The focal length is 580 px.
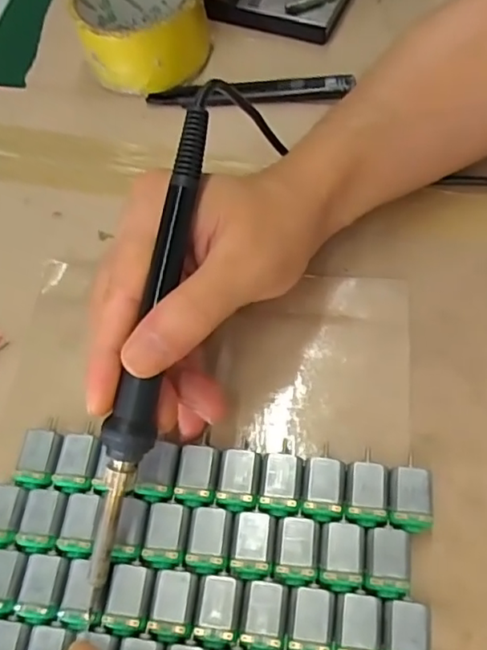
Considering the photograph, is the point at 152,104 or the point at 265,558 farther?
the point at 152,104

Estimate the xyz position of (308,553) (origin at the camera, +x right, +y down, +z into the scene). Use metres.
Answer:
(0.028, 0.097, 0.249)

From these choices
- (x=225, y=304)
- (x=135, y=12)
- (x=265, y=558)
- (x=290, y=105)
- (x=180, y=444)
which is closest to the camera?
(x=225, y=304)

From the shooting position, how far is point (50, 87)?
1.335 feet

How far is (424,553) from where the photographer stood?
0.259 metres

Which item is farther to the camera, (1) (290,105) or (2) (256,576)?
(1) (290,105)

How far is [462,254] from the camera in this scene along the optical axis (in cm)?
31.8

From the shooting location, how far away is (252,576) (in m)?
0.248

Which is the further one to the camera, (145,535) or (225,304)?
(145,535)

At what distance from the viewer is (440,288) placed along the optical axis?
1.016 ft

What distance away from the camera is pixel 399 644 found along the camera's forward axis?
0.757 ft

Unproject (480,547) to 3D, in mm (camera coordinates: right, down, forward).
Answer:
(105, 99, 256)

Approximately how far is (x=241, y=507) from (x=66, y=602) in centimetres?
8.3

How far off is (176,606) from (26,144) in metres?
0.299

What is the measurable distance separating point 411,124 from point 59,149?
0.740ft

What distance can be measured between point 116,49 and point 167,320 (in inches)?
9.05

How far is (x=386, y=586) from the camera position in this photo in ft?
0.789

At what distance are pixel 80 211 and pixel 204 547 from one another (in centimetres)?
21.3

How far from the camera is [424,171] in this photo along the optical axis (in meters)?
0.306

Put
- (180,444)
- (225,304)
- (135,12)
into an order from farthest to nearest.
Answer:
1. (135,12)
2. (180,444)
3. (225,304)

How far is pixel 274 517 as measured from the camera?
0.851ft

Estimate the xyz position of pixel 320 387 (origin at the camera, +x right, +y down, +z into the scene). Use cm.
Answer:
(3.9, 3.2, 29.2)

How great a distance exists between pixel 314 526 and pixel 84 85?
326 mm
